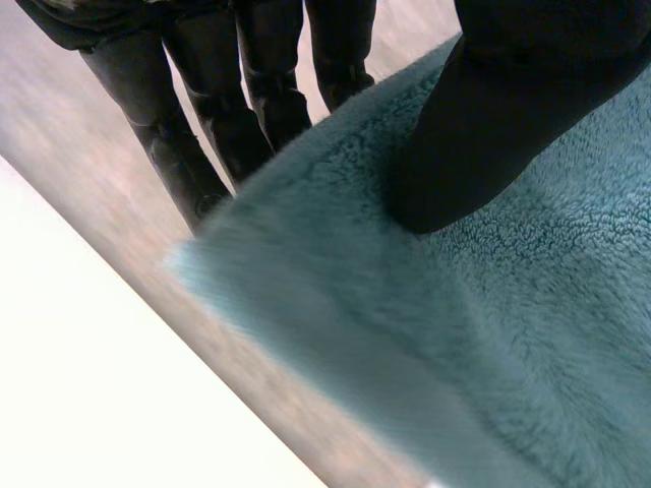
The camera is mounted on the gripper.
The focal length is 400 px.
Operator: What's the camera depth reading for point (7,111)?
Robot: Its depth is about 0.676m.
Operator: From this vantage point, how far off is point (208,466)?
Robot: Close to 0.501m.
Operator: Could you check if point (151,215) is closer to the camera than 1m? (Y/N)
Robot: Y
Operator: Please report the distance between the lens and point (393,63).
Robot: 0.675m or so.
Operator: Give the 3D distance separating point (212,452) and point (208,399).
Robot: My estimate is 0.094m.
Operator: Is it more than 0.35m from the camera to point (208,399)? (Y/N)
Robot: Y
